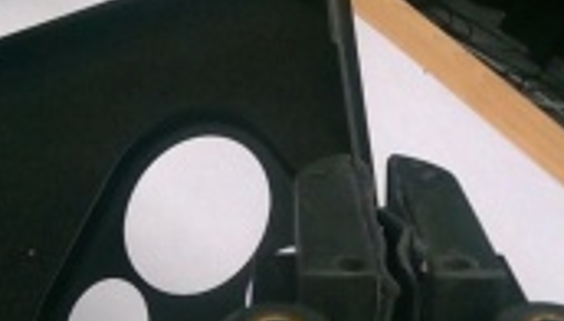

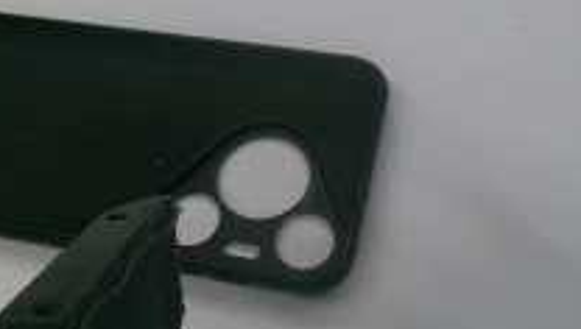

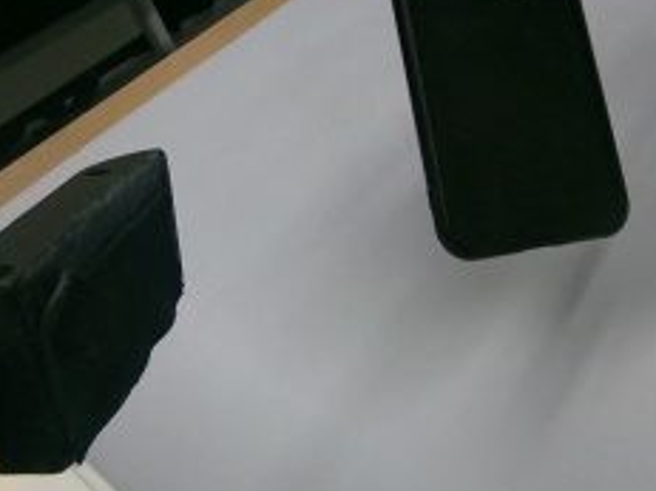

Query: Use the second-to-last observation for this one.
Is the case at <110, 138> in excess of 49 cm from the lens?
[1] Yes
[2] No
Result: 2
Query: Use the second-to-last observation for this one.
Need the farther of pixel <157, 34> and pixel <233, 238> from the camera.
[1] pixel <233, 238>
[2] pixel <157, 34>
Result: 2
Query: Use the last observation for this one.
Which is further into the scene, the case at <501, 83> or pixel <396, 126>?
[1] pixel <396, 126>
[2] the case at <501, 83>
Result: 1
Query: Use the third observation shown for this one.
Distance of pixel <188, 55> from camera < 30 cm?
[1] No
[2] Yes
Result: 1
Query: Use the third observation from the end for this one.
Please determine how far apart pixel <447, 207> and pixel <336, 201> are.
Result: 1.4 cm
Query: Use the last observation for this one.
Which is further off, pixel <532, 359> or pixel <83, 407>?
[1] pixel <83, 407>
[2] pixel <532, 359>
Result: 2
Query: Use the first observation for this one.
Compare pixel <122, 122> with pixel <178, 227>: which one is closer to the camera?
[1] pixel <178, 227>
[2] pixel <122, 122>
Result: 2
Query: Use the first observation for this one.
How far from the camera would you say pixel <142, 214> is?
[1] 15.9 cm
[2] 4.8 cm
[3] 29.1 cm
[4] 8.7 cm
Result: 3
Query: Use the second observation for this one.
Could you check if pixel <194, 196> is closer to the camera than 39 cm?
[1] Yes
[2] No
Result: 1
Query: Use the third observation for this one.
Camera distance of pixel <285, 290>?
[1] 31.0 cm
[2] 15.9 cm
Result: 1
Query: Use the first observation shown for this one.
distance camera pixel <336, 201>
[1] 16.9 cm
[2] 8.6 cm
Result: 2
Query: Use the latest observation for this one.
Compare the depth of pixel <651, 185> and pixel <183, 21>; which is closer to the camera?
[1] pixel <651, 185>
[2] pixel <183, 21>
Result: 1
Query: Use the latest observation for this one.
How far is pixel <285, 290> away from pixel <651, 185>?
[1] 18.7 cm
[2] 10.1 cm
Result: 1
